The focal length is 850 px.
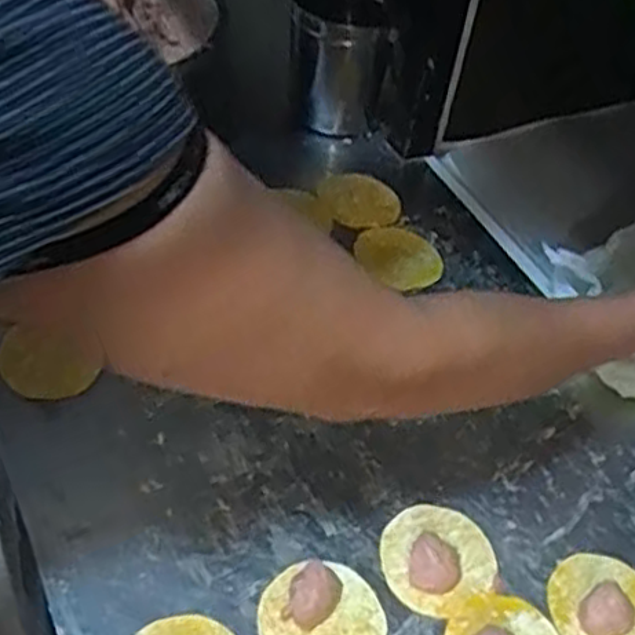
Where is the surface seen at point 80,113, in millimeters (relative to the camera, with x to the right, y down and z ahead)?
(-87, -75, 318)

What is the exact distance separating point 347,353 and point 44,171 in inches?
6.30

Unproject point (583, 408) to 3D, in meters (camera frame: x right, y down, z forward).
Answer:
(0.215, 0.074, 0.687)

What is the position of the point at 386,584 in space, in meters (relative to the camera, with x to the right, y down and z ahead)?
(0.046, 0.177, 0.565)

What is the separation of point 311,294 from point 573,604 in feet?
1.083

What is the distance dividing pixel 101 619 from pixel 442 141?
0.611 metres

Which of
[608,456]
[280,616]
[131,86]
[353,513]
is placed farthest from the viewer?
[608,456]

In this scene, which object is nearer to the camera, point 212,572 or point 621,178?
point 212,572

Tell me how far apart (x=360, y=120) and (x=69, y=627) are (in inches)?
22.73

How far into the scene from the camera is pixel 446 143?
3.041ft

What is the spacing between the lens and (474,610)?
555mm

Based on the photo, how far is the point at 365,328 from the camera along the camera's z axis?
1.296ft

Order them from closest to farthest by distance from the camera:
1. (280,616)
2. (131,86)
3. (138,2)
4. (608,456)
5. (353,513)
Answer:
1. (131,86)
2. (280,616)
3. (353,513)
4. (608,456)
5. (138,2)

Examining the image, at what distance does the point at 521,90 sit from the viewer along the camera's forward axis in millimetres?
966

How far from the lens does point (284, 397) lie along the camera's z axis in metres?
0.418

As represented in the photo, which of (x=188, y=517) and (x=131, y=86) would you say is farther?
(x=188, y=517)

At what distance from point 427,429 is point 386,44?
1.257 ft

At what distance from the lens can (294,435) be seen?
636 millimetres

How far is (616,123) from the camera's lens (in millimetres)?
910

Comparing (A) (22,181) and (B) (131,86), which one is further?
(B) (131,86)

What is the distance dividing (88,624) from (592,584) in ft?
1.085

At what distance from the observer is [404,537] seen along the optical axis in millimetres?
587

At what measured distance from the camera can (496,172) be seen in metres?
0.922
